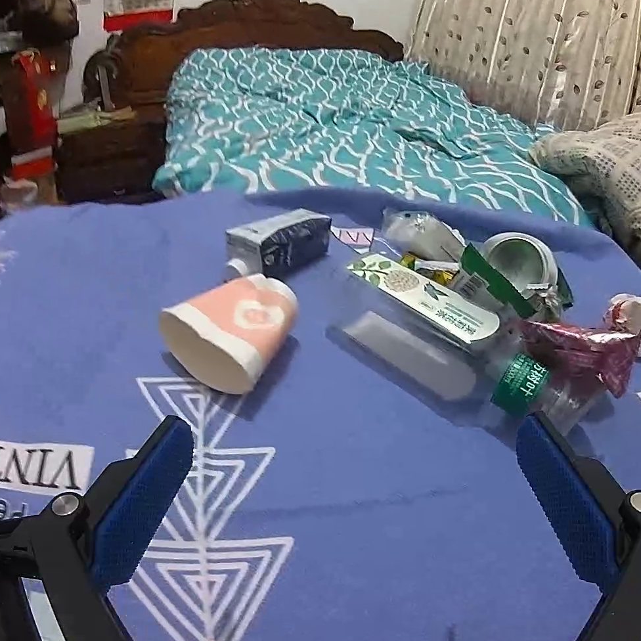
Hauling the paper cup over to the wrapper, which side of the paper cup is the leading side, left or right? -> right
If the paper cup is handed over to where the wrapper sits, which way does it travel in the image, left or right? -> right
